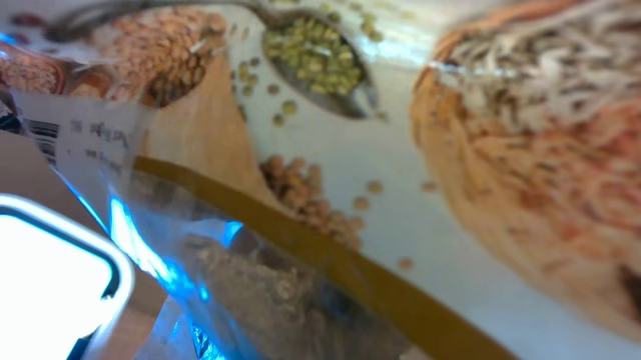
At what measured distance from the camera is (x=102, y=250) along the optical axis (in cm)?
17.3

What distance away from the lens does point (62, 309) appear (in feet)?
0.48

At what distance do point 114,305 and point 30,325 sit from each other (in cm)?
3.3

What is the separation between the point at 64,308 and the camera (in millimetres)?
148

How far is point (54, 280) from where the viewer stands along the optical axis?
0.15 metres

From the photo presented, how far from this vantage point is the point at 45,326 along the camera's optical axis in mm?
139

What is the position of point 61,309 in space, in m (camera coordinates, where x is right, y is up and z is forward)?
(-0.117, -0.060, 0.147)

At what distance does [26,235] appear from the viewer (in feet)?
0.50

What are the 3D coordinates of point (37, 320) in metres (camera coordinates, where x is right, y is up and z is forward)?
(-0.120, -0.061, 0.139)

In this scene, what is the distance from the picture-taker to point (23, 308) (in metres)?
0.14

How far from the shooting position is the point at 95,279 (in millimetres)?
164

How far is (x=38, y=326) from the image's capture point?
0.451 feet

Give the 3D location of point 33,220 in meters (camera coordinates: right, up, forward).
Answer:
(-0.138, -0.020, 0.157)
